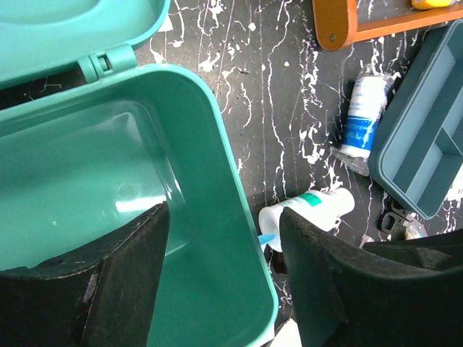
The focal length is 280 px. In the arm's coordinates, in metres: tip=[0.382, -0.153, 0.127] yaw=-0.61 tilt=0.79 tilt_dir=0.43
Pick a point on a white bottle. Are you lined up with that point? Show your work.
White bottle: pixel (320, 207)
Going straight down, the gripper lands at: (169, 174)
Gap right in the image ≈ 0.140 m
Gap up in the image ≈ -0.040 m
Image right, in the arm's axes = (cos(yaw), sin(yaw)) = (cos(-0.61), sin(-0.61)) = (0.820, -0.573)
Image up, in the arm's axes = (-sin(yaw), cos(yaw)) = (0.573, 0.820)
Move = gap right * image right + gap up * image up = 0.140 * (0.820, -0.573) + (-0.040) * (0.573, 0.820) = (0.092, -0.113) m
Target = tip + move = (0.382, -0.153) + (0.092, -0.113) = (0.474, -0.266) m
Length of the move = sqrt(0.092^2 + (-0.113)^2) = 0.146 m
Lined up (within 0.02 m)? 0.146 >= 0.02, so no
